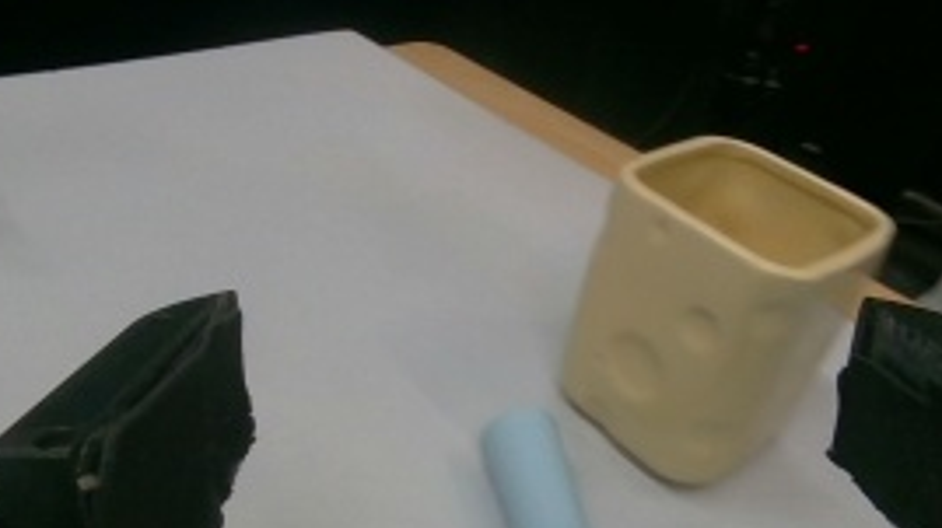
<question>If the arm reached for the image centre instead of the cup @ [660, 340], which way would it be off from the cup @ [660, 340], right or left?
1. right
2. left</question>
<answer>2</answer>
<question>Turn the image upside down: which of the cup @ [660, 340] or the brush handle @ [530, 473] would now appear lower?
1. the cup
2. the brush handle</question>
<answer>1</answer>
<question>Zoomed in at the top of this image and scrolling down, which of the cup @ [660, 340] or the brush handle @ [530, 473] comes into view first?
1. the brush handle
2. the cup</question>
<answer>2</answer>
